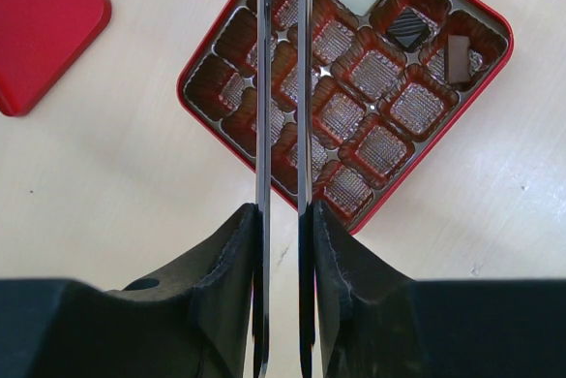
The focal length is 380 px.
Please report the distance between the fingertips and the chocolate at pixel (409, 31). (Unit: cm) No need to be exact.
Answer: 20 centimetres
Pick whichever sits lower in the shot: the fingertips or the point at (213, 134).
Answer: the fingertips
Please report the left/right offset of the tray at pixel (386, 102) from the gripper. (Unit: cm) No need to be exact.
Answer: right by 7 centimetres
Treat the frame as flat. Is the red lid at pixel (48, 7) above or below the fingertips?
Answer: above
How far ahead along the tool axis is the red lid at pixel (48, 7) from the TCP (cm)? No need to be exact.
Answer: 31 centimetres
